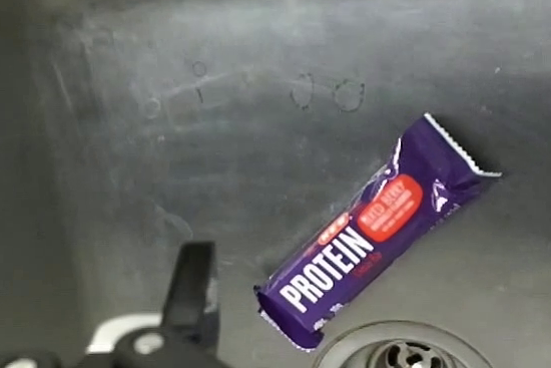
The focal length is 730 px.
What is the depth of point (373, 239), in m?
0.369
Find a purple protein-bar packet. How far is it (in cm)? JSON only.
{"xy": [427, 179], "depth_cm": 35.7}
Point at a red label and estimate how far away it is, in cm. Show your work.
Pixel: (383, 218)
Endpoints: (367, 235), (416, 182)
Span in pixels = √((416 − 367)² + (235 − 182)²) = 72 px
Actual span ≈ 3.6 cm
Depth = focal length × actual span ÷ span in pixels = 730 × 3.6 ÷ 72 = 36.5 cm
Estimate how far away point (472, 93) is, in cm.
34.8
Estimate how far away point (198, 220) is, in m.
0.406
